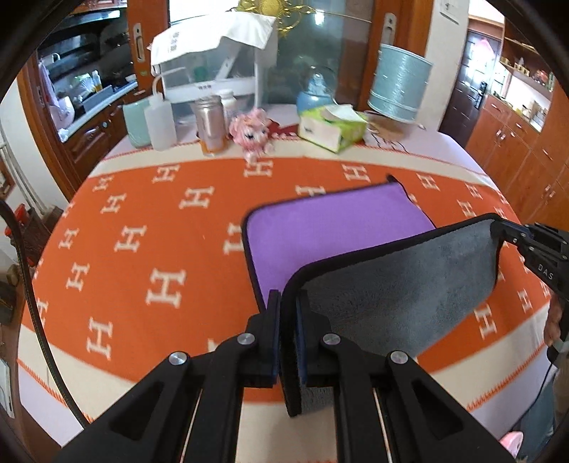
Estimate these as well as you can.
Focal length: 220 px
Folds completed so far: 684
(1) Estimate how far the towel near [337, 228] lies from pixel [289, 104] in the physical scene. A rough figure will do.
Solution: 506 millimeters
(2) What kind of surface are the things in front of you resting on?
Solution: A table with a patterned tablecloth
(3) Depth estimate for the towel near [337, 228], please. A rough figure will do.
Solution: 276 millimeters
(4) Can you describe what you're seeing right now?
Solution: I see a piece of dark grey fabric with black edging partly over a purple piece on an orange-patterned table, with bottles, a box and other household items towards the back.
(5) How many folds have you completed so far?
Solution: 684 folds
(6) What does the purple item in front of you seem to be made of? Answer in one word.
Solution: Fabric
(7) How far into the scene is pixel [216, 295], counting from the camera? A rough figure will do.
Solution: 224 millimeters
